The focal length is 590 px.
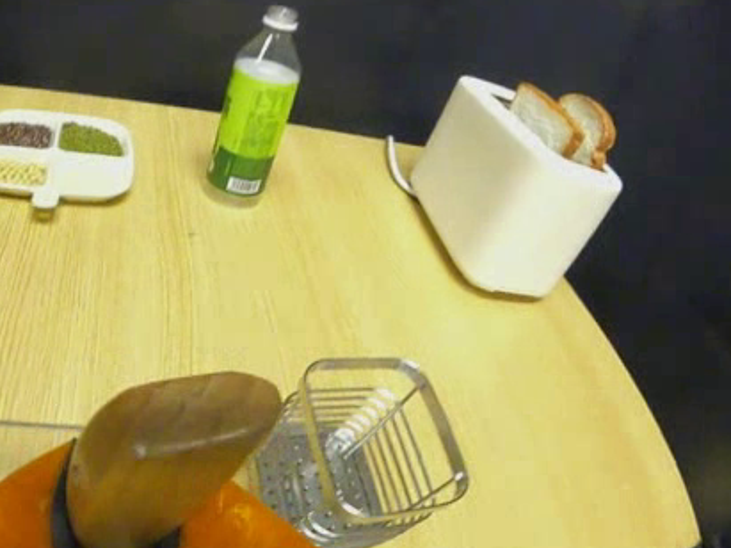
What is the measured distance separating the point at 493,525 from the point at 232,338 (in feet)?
0.799

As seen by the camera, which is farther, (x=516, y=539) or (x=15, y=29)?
(x=15, y=29)

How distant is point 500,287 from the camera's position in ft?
1.811

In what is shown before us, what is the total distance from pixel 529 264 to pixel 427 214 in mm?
141

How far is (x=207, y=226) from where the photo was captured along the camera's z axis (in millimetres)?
478

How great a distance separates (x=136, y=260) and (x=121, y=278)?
0.088 feet

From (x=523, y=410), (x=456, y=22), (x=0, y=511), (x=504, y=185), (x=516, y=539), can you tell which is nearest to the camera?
(x=0, y=511)

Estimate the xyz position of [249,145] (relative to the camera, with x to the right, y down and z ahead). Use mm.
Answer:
(-99, -128, 479)

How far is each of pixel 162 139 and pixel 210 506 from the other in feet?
1.780

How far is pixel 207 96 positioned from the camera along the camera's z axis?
682 mm

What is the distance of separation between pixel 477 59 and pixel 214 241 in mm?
535

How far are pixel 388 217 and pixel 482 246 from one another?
0.396 feet

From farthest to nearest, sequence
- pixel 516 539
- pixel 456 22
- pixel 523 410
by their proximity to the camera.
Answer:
1. pixel 456 22
2. pixel 523 410
3. pixel 516 539

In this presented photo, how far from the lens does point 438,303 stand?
0.515m

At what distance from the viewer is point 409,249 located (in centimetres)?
56.9

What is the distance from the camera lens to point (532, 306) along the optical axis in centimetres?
57.4

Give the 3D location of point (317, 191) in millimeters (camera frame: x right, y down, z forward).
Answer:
(-50, -98, 597)

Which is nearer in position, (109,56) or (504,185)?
(504,185)

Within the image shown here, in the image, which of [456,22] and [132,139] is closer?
[132,139]

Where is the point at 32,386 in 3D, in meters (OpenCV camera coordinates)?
(-0.187, 0.082, 0.287)

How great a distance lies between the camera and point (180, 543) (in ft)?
0.327

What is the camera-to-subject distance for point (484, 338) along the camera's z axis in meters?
0.500

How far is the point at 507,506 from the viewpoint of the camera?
36.4 centimetres
